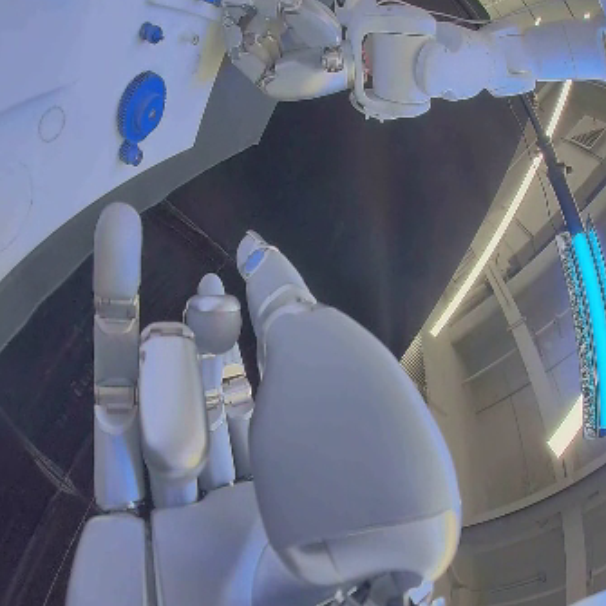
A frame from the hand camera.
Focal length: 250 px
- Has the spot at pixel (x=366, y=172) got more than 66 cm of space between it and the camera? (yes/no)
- Yes
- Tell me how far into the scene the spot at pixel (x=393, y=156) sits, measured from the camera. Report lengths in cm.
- 86.6 cm
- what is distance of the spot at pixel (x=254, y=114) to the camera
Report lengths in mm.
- 557 mm
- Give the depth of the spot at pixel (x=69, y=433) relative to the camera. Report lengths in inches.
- 17.2 in
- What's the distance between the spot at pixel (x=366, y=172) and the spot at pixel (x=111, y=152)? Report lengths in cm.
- 87.7 cm
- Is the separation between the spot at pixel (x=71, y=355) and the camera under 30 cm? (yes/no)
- No
